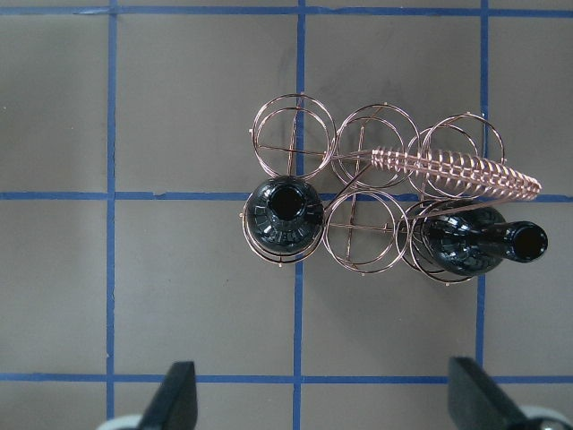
### Estimate how far from the lens the basket located at (x=457, y=169) is. I need it in cm.
Approx. 21.6 cm

### please estimate depth for the point at (x=420, y=27)
I need it in cm.
Approx. 53.0 cm

### From where this photo was taken, how far away is the point at (x=389, y=241)? I need it in cm.
Approx. 53.5 cm

### Along the viewing direction, how far away is the point at (x=403, y=101)? I need it in cm.
Approx. 53.3 cm

### How far does the camera sit from the point at (x=330, y=292)? I need it in cm.
Approx. 53.8 cm

### From where this photo was taken, how far away is the point at (x=124, y=104)? I need it in cm.
Approx. 53.1 cm

